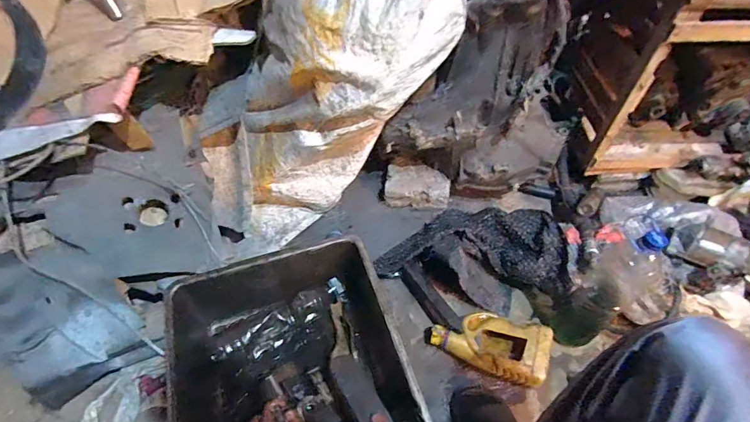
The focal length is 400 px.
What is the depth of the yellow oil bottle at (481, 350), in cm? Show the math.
Edges: (424, 330), (550, 358)
True size ≈ 26.6 cm
Size in the image = √((550 - 424)² + (358 - 330)²) = 129 px
Depth = focal length × true size / size in the image = 400 × 26.6 / 129 = 82.5 cm
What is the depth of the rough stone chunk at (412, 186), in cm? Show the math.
Edges: (383, 183), (450, 189)
True size ≈ 17.5 cm
Size in the image = √((450 - 383)² + (189 - 183)²) = 67 px
Depth = focal length × true size / size in the image = 400 × 17.5 / 67 = 104.5 cm
